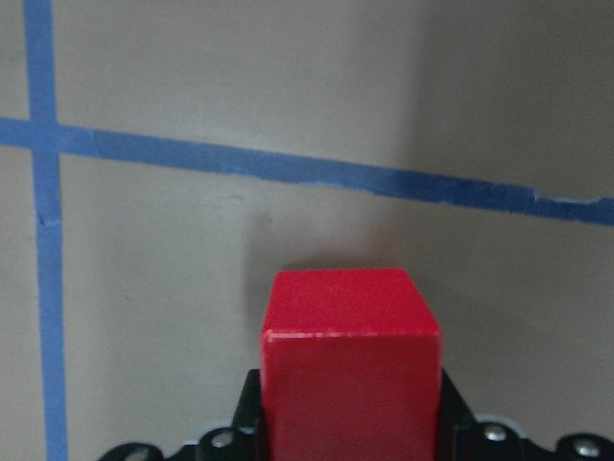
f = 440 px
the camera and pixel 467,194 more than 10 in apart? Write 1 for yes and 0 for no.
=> 0
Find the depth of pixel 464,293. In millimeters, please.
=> Around 167 mm.
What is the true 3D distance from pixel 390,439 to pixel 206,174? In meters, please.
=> Best guess: 0.107 m.
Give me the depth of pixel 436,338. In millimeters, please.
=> Close to 121 mm.
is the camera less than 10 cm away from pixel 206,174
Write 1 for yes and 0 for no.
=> 0
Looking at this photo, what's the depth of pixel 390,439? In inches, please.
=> Depth: 5.0 in.
